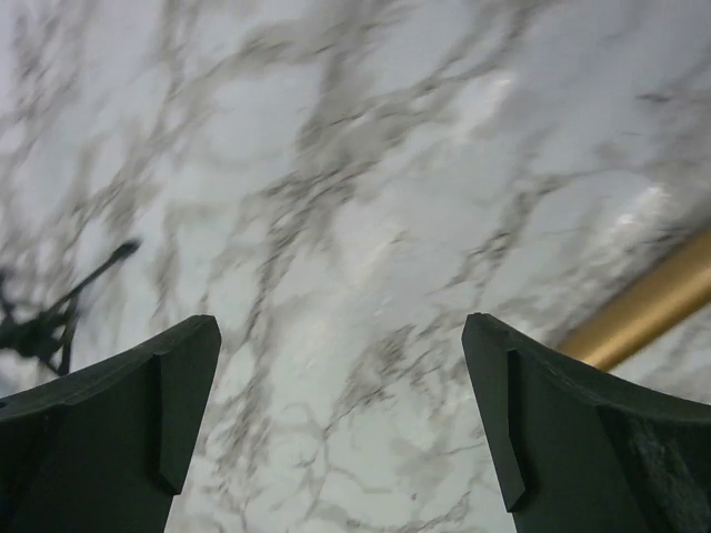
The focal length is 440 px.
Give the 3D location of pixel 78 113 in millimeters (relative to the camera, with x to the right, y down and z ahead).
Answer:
(-245, -136, 377)

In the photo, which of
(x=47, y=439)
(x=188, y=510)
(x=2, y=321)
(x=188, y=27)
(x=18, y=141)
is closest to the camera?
(x=47, y=439)

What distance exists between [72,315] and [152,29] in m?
0.277

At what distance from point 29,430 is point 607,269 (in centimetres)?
30.3

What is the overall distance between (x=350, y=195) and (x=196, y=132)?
13.8 cm

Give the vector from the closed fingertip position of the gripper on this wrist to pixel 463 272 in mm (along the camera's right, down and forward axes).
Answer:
(81, -17, 160)

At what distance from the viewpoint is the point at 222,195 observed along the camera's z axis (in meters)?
0.353

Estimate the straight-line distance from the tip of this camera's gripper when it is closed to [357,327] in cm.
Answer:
19.8

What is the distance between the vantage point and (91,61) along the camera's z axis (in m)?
0.361

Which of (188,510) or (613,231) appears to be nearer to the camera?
(613,231)

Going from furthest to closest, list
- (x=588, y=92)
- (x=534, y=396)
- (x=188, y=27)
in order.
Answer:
(x=188, y=27), (x=588, y=92), (x=534, y=396)

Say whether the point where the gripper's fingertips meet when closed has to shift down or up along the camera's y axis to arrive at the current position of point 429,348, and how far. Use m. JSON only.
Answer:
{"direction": "down", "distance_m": 0.040}

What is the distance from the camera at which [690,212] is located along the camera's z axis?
260 mm

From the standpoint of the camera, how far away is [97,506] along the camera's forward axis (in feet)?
0.262

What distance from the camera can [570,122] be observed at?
0.880 ft

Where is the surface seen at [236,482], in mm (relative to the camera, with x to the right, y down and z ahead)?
(-120, 209, 423)

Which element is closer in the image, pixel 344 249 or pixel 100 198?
pixel 344 249

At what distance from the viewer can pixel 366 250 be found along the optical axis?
1.075ft

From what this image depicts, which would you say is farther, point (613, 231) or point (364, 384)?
point (364, 384)

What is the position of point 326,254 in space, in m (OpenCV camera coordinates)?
(-0.025, -0.011, 0.338)

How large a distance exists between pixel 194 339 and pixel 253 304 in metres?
0.243

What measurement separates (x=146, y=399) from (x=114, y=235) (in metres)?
0.351

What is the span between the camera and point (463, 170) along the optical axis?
0.294 meters

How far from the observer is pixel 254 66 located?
12.59 inches

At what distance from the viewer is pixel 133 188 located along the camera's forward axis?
1.239 feet

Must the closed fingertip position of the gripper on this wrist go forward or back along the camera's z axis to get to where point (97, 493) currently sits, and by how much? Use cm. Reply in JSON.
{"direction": "back", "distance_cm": 6.9}

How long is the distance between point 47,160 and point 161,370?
1.312 ft
